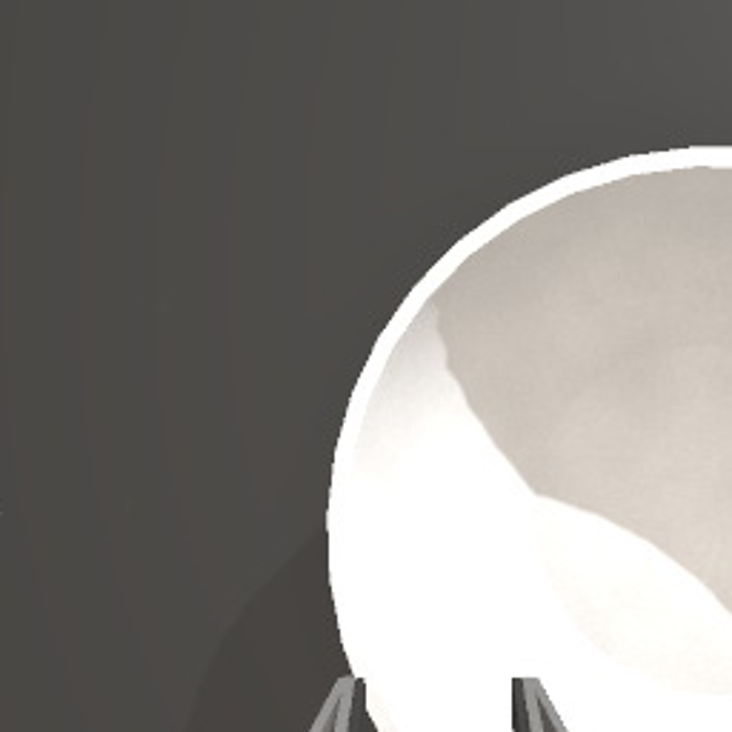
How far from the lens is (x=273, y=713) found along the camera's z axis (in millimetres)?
198

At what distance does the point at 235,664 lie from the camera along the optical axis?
202 mm

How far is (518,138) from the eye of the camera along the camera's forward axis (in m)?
0.19

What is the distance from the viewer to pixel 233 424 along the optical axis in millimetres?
206

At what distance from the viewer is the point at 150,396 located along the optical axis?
21.4 cm
